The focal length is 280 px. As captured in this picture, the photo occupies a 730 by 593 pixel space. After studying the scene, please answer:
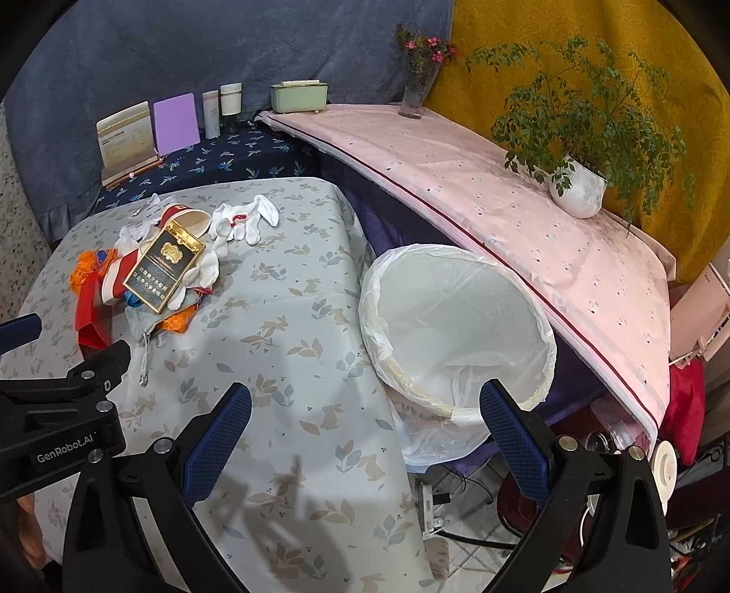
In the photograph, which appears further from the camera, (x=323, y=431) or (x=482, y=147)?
(x=482, y=147)

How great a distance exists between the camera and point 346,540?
0.529ft

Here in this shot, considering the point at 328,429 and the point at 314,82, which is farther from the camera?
the point at 314,82

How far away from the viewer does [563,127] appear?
1.571 feet

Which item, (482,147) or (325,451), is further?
(482,147)

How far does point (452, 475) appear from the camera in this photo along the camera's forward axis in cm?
82.4

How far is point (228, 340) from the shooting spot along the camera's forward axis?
0.264 meters

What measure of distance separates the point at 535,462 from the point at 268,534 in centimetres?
20.4

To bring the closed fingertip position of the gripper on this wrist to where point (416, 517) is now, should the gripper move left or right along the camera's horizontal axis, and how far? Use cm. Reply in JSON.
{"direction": "right", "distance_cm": 4.1}

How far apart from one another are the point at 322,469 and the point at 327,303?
173 mm

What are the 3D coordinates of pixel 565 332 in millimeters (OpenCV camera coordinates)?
(270, 35, 316)

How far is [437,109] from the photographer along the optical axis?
1017 millimetres

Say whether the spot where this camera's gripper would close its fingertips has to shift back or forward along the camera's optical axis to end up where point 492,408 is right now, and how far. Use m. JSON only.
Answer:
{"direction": "back", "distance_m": 0.035}

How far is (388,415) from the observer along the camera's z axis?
0.796 feet

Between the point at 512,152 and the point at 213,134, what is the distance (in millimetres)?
989

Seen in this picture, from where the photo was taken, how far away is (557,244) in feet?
1.410

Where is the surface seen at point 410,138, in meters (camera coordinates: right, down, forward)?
(0.125, -0.485, 0.709)

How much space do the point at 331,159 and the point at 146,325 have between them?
2.514 feet

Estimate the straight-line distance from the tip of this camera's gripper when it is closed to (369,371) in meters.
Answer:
0.136

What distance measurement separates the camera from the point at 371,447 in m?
0.215

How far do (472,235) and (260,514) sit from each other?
43.7 cm

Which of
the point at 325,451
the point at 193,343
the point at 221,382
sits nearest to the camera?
the point at 325,451

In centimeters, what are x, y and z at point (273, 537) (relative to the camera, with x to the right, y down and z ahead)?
(-7.2, 17.8, 15.4)

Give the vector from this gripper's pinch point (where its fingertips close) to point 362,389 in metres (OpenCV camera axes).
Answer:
(-0.006, 0.039, 0.119)

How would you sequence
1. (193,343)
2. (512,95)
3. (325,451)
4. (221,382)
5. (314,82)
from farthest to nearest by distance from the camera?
(314,82) > (512,95) > (193,343) > (221,382) > (325,451)

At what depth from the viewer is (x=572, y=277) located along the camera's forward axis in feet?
1.206

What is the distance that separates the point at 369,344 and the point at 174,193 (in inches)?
20.52
